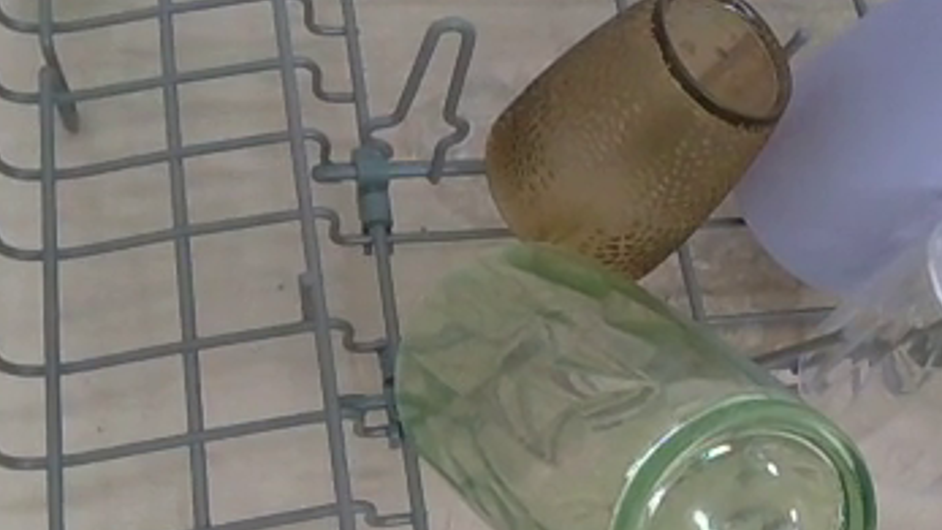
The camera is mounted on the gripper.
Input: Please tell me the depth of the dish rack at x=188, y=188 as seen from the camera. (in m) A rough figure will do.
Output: 0.38 m.
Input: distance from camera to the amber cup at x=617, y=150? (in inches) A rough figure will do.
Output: 12 in.
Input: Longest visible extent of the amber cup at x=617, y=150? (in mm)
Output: 96 mm.
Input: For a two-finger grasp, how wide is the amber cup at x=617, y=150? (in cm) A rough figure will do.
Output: 6 cm.
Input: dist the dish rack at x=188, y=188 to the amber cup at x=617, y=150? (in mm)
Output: 172 mm.
